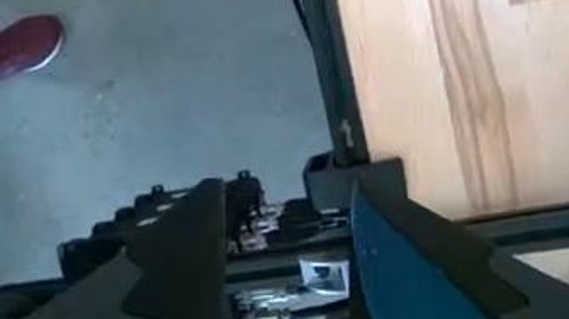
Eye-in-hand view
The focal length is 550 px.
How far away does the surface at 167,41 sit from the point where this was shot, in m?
1.127 m
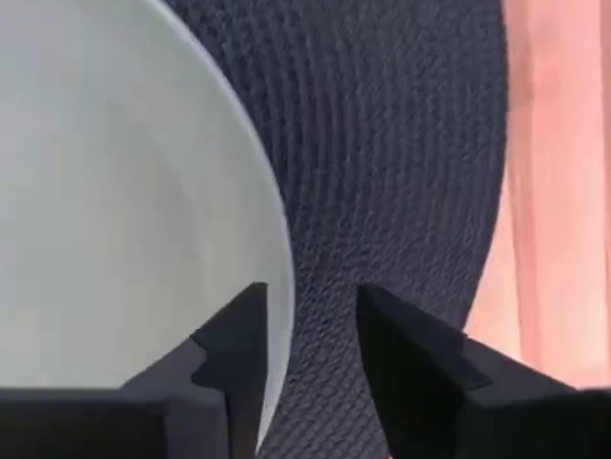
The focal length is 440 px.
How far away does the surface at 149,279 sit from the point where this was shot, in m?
0.141 m
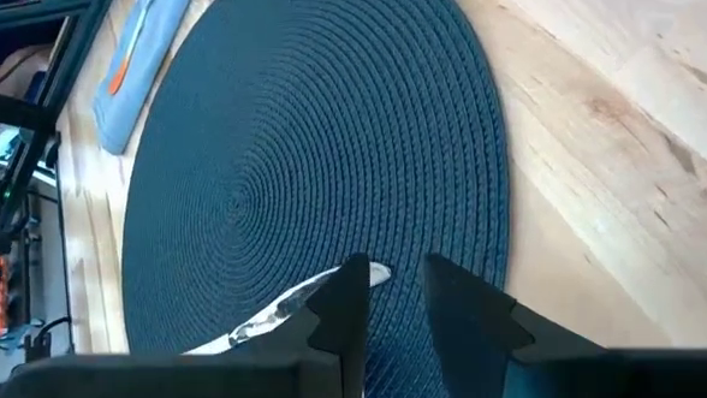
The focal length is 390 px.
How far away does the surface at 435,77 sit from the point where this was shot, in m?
0.187 m
